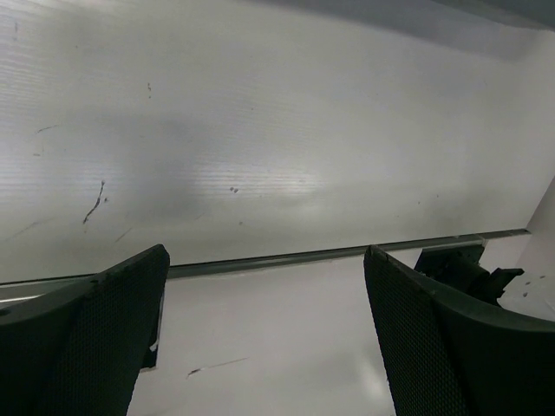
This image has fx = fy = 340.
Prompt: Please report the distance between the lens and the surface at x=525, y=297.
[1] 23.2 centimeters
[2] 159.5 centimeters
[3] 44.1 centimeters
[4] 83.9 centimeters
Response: 3

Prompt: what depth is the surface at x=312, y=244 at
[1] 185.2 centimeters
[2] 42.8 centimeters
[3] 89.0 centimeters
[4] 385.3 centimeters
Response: 2

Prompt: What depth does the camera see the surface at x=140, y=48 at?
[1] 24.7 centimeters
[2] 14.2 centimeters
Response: 1

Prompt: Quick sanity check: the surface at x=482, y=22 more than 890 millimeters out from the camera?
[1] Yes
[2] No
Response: 2

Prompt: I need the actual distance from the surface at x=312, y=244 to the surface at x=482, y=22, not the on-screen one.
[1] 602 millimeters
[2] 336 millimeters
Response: 2

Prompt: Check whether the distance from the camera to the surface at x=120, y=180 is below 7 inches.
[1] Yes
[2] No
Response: 2

